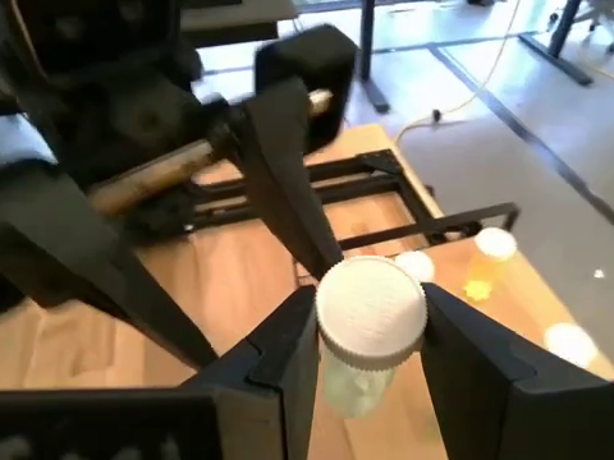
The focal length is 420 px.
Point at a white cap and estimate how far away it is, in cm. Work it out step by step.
Location: (370, 298)
Opposite edges: (371, 256), (371, 369)
Span in the image = 369 − 256 = 113 px
Actual span ≈ 2.7 cm
Depth = focal length × actual span / span in the image = 420 × 2.7 / 113 = 10.0 cm
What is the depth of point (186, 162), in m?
0.149
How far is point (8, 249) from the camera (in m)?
0.117
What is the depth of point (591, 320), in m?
1.470
